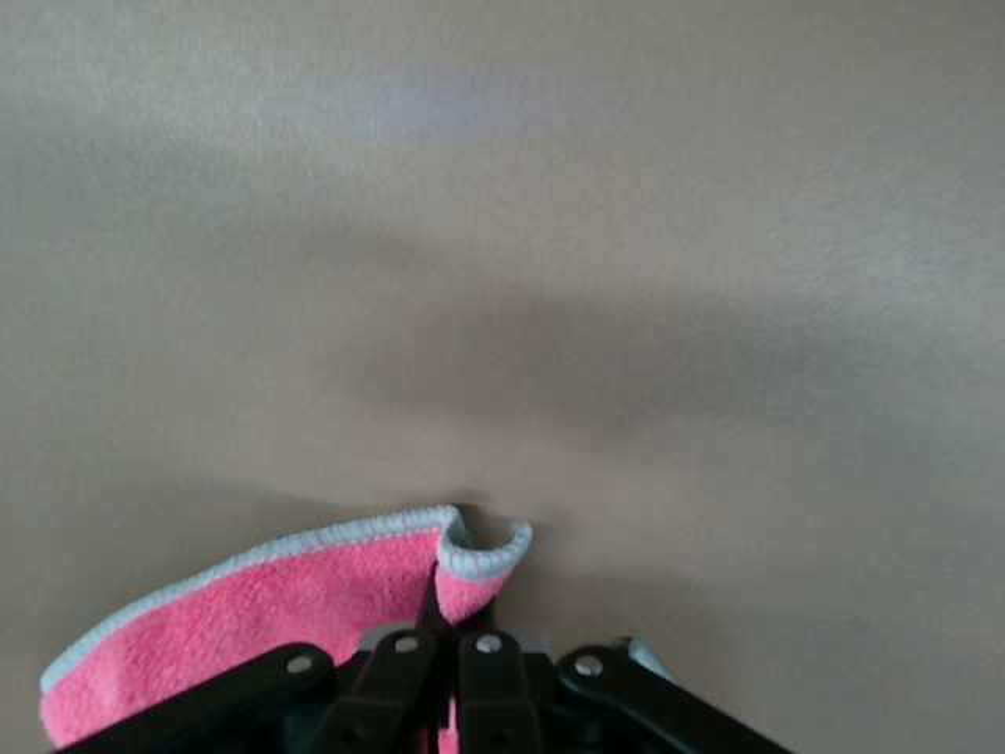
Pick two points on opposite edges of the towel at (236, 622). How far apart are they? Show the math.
Physical span ≈ 13.6 cm
Endpoints: (40, 682), (529, 534)
Span in pixels = sqrt((529 - 40)^2 + (682 - 534)^2) = 511 px
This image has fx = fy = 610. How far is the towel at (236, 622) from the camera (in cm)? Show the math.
Depth = focal length * physical span / span in pixels = 610 * 13.6 / 511 = 16.2 cm
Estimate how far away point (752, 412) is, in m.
0.146
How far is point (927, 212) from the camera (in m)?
0.136
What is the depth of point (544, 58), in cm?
12.9
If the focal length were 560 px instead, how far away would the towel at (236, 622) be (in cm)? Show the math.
Depth = focal length * physical span / span in pixels = 560 * 13.6 / 511 = 14.9 cm
